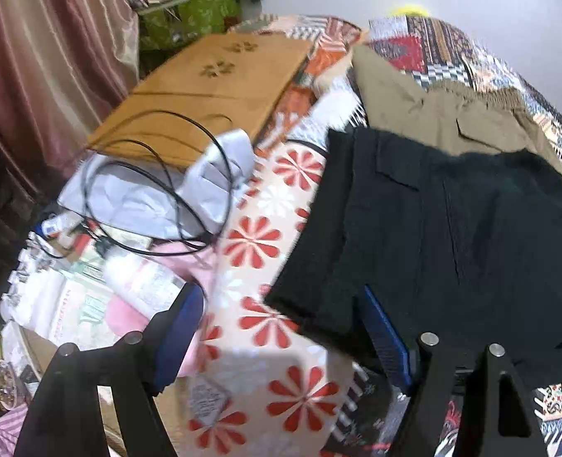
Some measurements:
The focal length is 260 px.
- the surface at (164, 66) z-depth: 0.472 meters
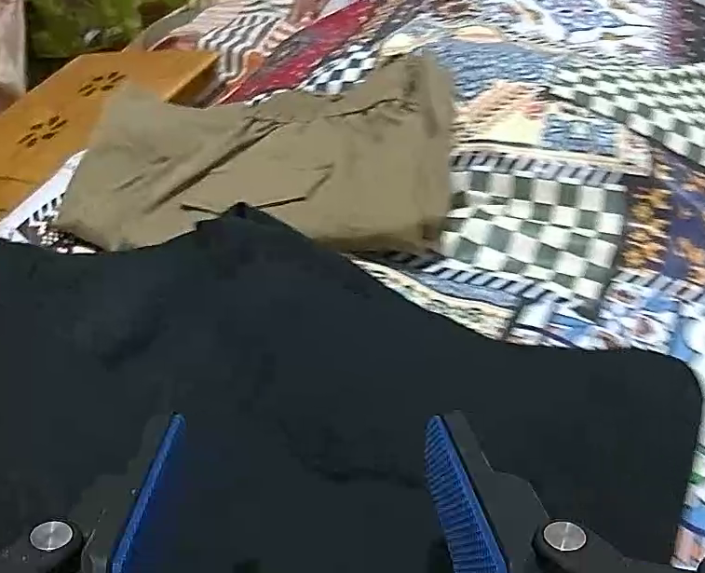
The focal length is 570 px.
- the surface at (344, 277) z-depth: 0.261 meters
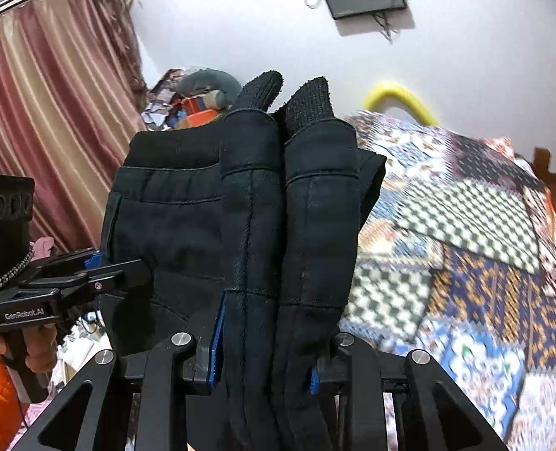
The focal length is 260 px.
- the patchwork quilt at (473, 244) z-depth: 0.274 meters
